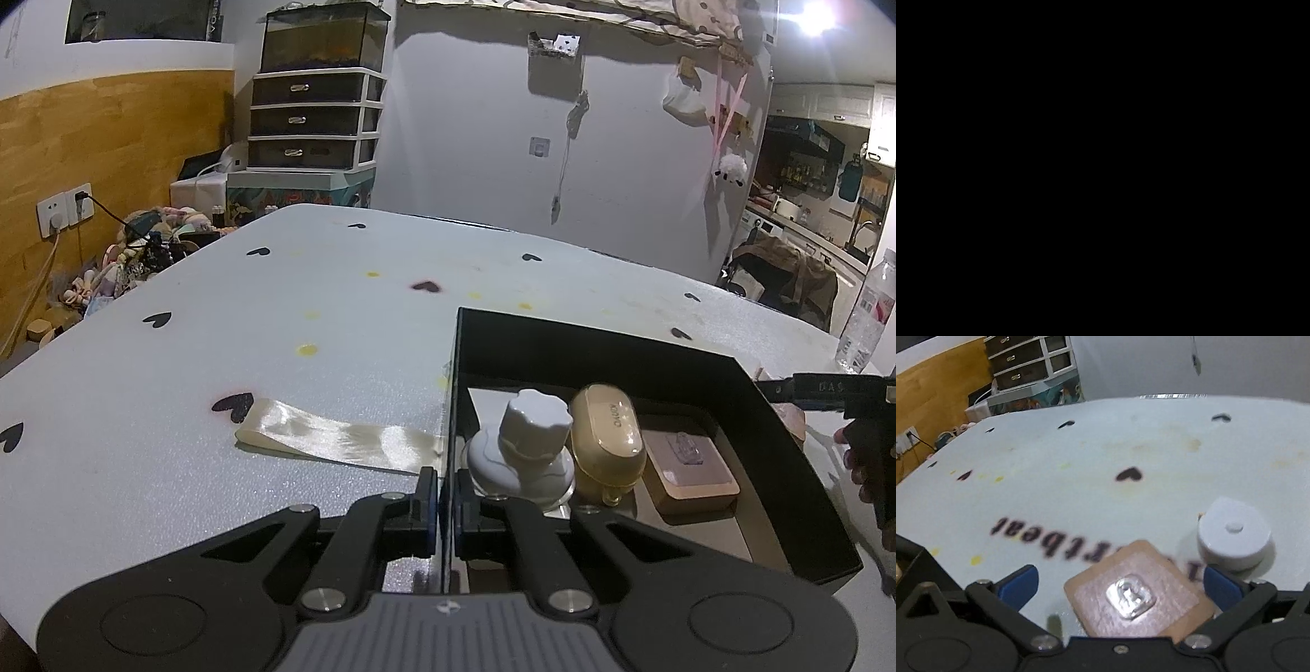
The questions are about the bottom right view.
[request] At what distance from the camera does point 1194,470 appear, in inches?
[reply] The camera is 9.4 inches from point 1194,470.
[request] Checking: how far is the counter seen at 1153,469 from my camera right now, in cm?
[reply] Close to 25.8 centimeters.
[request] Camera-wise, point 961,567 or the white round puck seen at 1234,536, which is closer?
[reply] The white round puck seen at 1234,536 is closer.
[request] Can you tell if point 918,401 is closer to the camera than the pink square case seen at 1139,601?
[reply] No.
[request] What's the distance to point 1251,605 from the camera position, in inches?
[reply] Approximately 2.6 inches.
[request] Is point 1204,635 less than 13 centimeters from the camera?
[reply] Yes.
